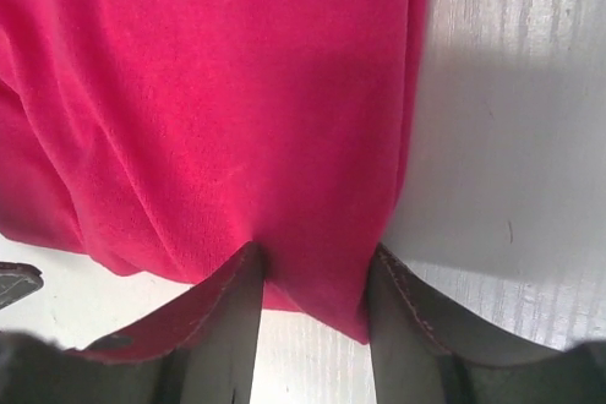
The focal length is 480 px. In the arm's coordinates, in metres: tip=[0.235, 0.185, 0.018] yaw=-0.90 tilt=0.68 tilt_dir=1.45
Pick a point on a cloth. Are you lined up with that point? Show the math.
Cloth: at (187, 69)
Spot straight below the gripper: (310, 247)
Gap right in the image: about -0.044 m
Gap up in the image: about 0.050 m
Image right, in the arm's axes = (cos(yaw), sin(yaw)) = (cos(-0.90), sin(-0.90)) = (0.622, -0.783)
Image up, in the arm's axes = (-sin(yaw), cos(yaw)) = (0.783, 0.622)
Move = gap right * image right + gap up * image up = -0.044 * (0.622, -0.783) + 0.050 * (0.783, 0.622) = (0.012, 0.066) m
New position = tip + move = (0.235, 0.185) + (0.012, 0.066) = (0.247, 0.251) m
Length of the move = sqrt(0.012^2 + 0.066^2) = 0.067 m
Lined up (within 0.02 m)? 0.067 >= 0.02, so no
